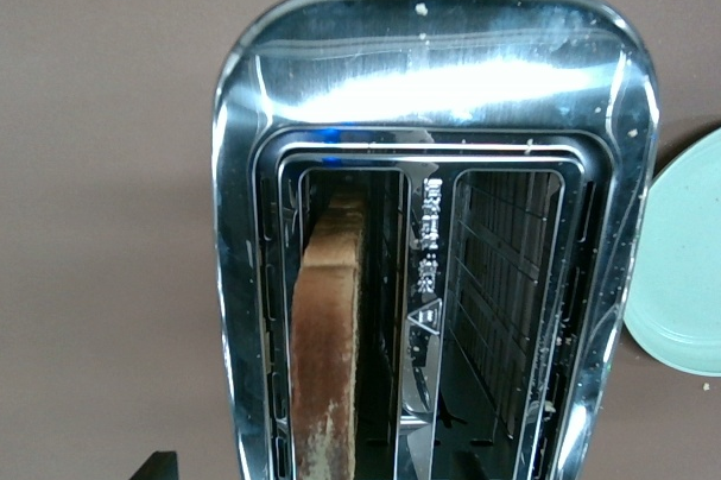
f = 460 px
Taking rightward in the camera view as positive, is the sideways position of the toaster minus that of the gripper positive or negative?
positive

Is a small leftward camera yaw a good way to centre the toaster?
no

